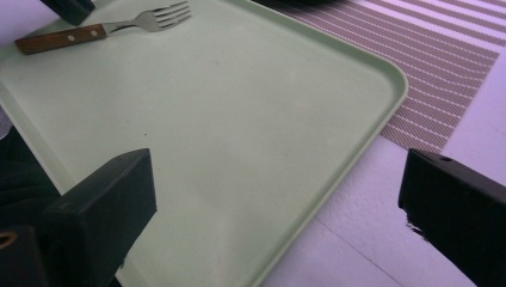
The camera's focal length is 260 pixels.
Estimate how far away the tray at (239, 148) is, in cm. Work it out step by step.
True span ≈ 28.1 cm
Opposite edges: (28, 143), (369, 143)
Span in the image = 369 − 28 = 341 px
Distance = focal length × true span / span in the image = 260 × 28.1 / 341 = 21.4 cm
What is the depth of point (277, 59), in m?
0.261
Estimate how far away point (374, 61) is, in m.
0.239
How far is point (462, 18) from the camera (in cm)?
27.8
